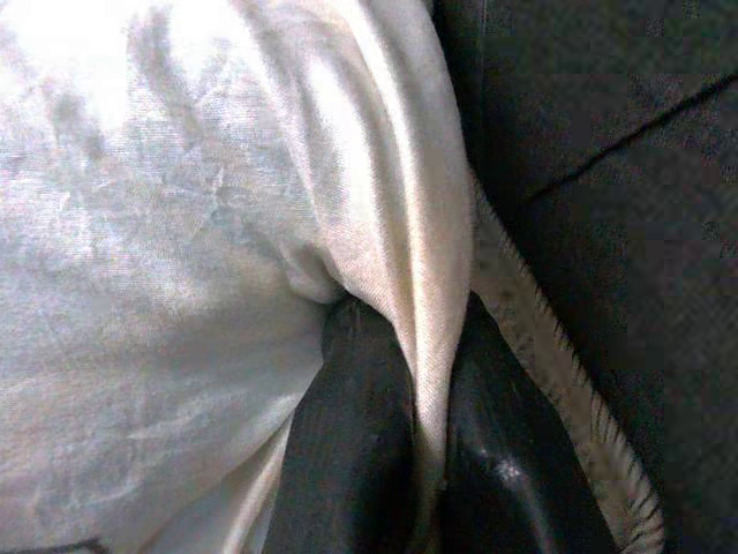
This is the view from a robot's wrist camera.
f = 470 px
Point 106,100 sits 8.3 cm from the camera.
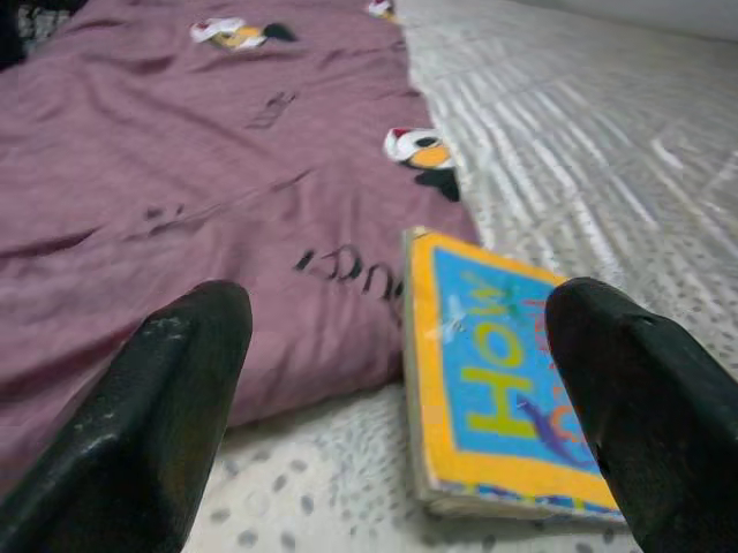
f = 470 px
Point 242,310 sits 9.8 cm from the camera.
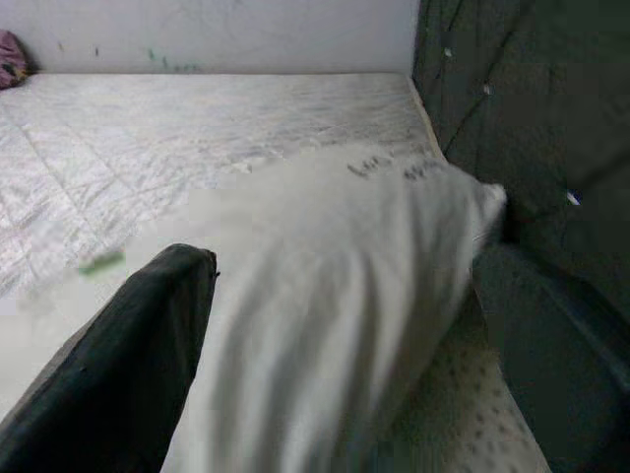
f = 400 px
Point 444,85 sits 80.4 cm from the camera.
